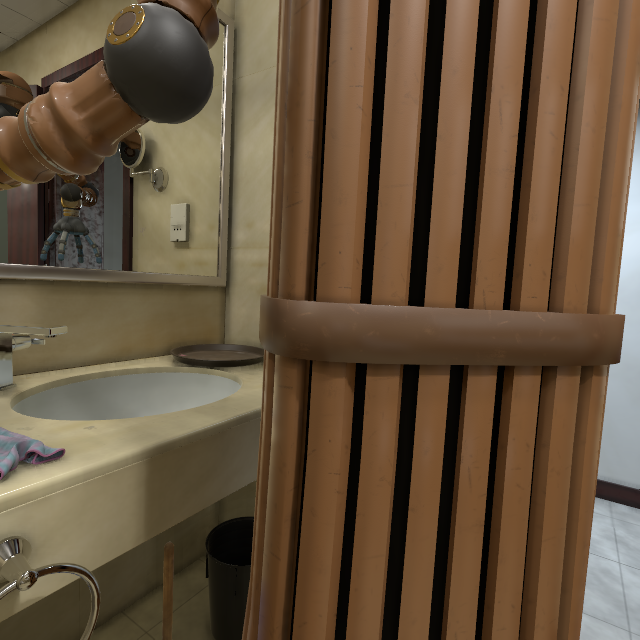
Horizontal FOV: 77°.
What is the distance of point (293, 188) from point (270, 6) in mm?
1378

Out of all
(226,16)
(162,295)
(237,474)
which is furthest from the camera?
(226,16)

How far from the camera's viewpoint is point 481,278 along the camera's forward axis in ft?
1.12

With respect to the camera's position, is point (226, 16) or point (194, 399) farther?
point (226, 16)

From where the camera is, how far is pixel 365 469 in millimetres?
339

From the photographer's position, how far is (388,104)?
12.39 inches

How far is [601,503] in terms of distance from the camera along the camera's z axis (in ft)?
6.84

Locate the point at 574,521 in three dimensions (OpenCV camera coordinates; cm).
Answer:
(25.3, 20.0, 39.8)

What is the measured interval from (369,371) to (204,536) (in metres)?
1.51

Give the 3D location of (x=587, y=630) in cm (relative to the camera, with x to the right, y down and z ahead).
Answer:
(85.5, 99.3, 127.9)

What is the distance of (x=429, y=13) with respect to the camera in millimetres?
335

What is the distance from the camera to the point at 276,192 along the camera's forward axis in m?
0.37

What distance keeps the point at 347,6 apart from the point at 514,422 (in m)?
0.37

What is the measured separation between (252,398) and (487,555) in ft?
1.89

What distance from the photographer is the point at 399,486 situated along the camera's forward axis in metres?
0.37

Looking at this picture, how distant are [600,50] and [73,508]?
2.479 feet

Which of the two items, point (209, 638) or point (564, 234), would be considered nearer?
point (564, 234)

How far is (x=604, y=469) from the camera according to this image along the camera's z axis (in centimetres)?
213.0

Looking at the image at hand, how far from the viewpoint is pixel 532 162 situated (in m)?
0.34

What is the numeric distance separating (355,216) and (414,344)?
11.5cm

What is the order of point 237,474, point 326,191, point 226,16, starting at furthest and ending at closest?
1. point 226,16
2. point 237,474
3. point 326,191

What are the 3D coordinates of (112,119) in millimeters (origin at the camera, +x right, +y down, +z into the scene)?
(-223, -215, 429)

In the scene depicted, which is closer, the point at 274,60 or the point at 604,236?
the point at 604,236
